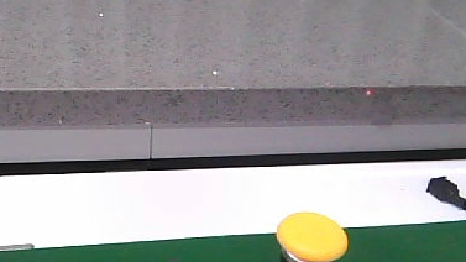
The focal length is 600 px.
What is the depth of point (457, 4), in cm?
79.3
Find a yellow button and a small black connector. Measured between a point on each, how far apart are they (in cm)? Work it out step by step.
Yellow button: at (309, 236), depth ~ 33.0 cm
Small black connector: at (441, 187), depth ~ 60.1 cm
Offset in the image plane ~ 19.6 cm
Depth offset = 60.1 - 33.0 = 27.1 cm
Total distance = sqrt(offset in the image plane**2 + depth offset**2) = sqrt(19.6**2 + 27.1**2) = 33.4 cm
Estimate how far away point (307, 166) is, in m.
0.641
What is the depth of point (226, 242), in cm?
43.1
